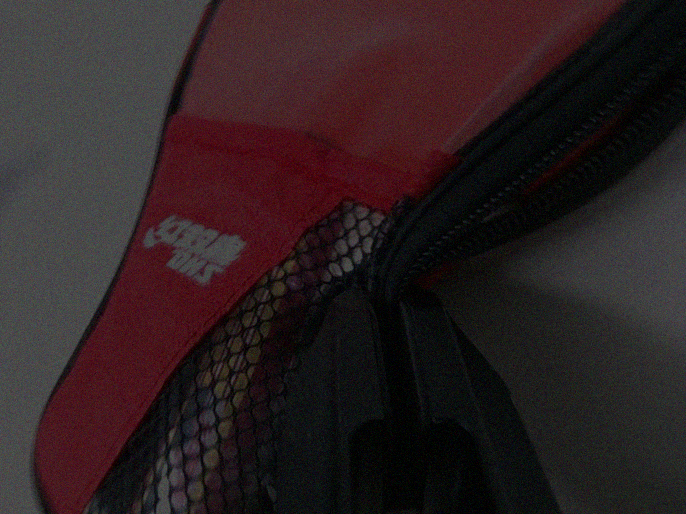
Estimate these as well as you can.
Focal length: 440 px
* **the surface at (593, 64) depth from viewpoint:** 67 millimetres.
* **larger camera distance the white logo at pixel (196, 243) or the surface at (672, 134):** The white logo at pixel (196, 243).
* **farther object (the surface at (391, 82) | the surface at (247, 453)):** The surface at (391, 82).
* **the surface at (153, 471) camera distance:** 95 millimetres.
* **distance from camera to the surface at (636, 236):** 86 millimetres.
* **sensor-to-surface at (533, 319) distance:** 90 millimetres.
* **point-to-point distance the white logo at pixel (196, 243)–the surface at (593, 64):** 95 millimetres.
